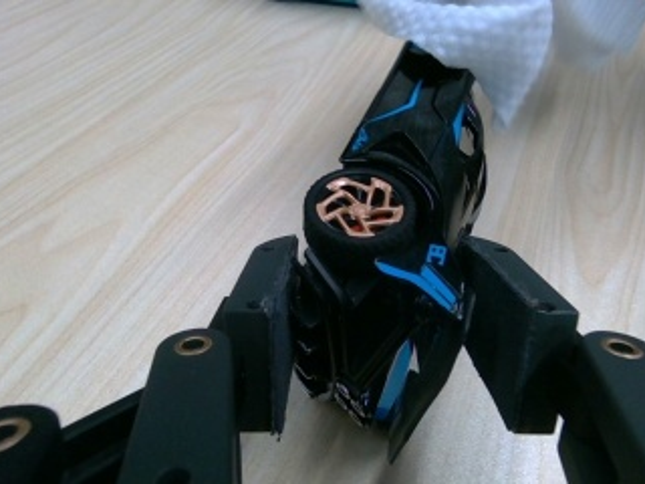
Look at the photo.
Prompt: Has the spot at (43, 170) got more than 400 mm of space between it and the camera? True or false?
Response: false

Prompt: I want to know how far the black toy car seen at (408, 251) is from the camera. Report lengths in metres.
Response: about 0.078 m

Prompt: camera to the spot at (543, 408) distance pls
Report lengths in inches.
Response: about 2.8 in

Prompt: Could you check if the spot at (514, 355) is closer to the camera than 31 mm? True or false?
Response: false

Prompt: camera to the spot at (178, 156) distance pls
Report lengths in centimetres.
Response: about 19.3 cm

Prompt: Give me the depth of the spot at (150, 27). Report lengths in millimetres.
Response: about 268 mm

